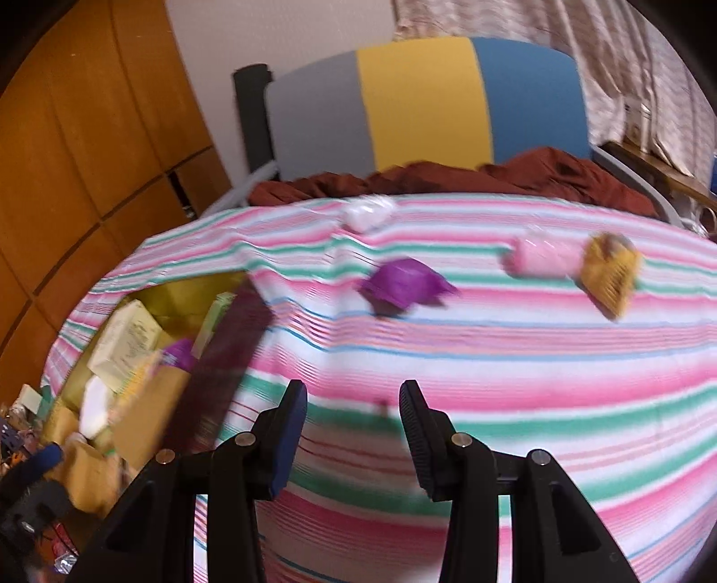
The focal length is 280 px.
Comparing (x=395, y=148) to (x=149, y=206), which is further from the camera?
(x=149, y=206)

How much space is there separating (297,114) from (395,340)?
0.945 meters

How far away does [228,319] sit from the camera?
18.2 centimetres

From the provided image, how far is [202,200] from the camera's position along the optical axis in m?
1.113

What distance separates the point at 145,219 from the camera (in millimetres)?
831

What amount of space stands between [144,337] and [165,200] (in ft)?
3.271

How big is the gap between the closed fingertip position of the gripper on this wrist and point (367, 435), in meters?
0.041

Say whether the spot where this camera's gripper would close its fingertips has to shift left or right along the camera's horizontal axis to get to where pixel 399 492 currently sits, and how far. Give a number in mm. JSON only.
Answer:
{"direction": "right", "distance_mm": 24}

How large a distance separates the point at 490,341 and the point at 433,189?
0.276 m

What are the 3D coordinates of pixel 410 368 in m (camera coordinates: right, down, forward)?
(0.038, 0.036, 0.175)

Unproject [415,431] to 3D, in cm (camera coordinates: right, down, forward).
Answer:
(2.3, 4.3, 9.1)

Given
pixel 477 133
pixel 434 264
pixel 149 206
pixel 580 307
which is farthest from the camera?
pixel 149 206

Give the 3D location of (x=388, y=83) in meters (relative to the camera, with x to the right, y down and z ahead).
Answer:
(0.112, -0.709, 0.623)

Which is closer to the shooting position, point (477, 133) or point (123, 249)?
point (477, 133)

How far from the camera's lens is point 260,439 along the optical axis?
7.8 centimetres

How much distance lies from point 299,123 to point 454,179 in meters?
0.722

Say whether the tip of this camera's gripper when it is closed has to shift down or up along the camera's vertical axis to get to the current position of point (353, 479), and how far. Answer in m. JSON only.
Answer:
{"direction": "down", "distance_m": 0.054}

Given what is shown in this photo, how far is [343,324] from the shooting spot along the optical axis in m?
0.216

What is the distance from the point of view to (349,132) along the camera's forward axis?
0.759 m

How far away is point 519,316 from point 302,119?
94.7 cm

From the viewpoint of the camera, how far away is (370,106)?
68.5 centimetres

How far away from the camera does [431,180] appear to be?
1.174 ft

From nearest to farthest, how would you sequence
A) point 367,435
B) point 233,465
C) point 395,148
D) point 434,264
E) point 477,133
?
point 233,465, point 367,435, point 434,264, point 477,133, point 395,148

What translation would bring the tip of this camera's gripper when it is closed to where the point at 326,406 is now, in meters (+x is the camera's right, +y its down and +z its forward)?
(-0.018, 0.023, 0.042)

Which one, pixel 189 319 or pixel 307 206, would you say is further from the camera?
pixel 307 206

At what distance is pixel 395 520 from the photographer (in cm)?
11.0

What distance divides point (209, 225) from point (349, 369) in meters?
0.487
